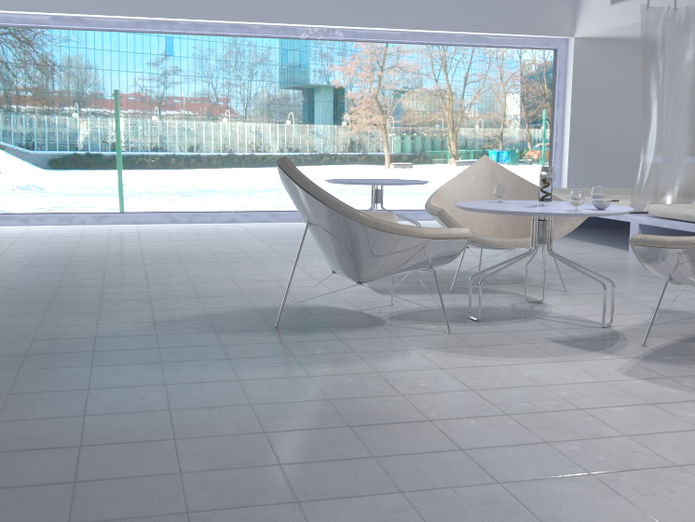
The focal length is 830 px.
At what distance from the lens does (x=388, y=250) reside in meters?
3.45

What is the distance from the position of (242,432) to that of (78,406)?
0.57 meters

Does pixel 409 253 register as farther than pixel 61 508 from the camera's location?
Yes

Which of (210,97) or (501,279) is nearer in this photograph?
(501,279)

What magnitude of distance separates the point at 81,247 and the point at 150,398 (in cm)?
406

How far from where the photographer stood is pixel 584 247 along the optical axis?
682 cm

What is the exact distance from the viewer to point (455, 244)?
11.5 ft

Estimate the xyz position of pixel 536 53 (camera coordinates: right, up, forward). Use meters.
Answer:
(2.47, 2.72, 10.90)

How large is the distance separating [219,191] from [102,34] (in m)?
2.24

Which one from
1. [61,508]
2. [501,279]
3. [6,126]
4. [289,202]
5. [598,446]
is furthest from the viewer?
[289,202]

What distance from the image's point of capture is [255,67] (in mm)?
9975

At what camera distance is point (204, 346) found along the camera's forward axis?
3.33 m

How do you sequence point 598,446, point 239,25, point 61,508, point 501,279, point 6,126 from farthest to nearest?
point 6,126
point 239,25
point 501,279
point 598,446
point 61,508

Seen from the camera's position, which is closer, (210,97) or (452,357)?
(452,357)

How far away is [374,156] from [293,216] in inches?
87.7

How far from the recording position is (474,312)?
408 cm

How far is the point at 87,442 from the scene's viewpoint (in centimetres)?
224

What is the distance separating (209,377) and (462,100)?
8452mm

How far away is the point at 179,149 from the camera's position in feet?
32.4

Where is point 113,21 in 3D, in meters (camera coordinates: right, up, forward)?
(-2.26, 2.31, 7.95)

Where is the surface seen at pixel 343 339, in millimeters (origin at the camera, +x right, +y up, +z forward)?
(-18, -331, 3474)

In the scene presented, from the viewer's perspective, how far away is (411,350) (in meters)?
3.30

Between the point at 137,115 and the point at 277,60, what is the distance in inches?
71.1
